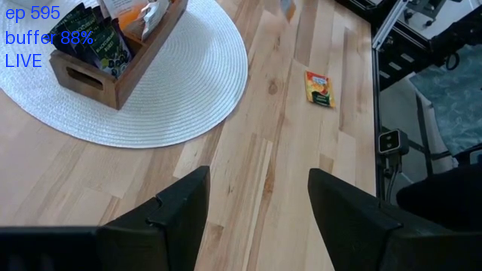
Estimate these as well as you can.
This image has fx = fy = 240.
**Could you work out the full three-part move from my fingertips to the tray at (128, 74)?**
left by 15.7 centimetres, up by 2.6 centimetres and forward by 22.1 centimetres

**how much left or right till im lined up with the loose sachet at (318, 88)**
right by 14.8 centimetres

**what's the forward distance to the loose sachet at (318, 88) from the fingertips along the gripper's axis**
42.0 centimetres

